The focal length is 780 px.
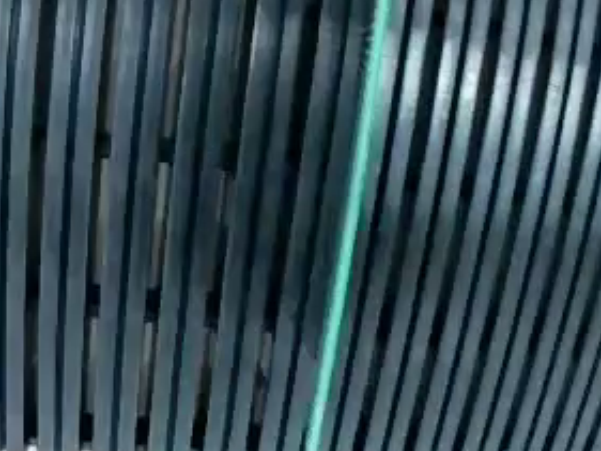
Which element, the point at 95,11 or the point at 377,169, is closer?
the point at 95,11

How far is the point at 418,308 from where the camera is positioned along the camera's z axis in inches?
8.42

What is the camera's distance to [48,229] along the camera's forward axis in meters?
0.18

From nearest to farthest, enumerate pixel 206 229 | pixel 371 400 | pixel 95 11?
pixel 95 11, pixel 206 229, pixel 371 400

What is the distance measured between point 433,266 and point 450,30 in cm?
6.3

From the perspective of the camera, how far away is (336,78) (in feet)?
0.63

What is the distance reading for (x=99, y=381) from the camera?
199mm

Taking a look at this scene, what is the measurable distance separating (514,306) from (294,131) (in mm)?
81

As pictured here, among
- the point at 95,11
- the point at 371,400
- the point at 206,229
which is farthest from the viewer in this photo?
the point at 371,400

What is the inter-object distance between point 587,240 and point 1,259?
162 millimetres

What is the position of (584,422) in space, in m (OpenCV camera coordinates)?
(0.092, 0.062, 0.233)

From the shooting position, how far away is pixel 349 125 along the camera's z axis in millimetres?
193

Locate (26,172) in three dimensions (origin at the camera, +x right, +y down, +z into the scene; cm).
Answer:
(-6.6, -1.4, 18.0)

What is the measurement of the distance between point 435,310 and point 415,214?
32 millimetres

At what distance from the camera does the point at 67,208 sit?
0.610 feet

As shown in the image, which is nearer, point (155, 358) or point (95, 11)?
point (95, 11)

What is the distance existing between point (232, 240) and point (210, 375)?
0.04 m

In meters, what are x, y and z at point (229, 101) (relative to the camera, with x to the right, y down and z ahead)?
(-0.017, -0.031, 0.188)

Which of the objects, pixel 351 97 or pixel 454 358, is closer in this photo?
pixel 351 97

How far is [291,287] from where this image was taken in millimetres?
203

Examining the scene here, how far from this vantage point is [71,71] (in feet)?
0.58

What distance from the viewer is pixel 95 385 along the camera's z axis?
0.656ft

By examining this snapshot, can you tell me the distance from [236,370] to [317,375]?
0.02 meters
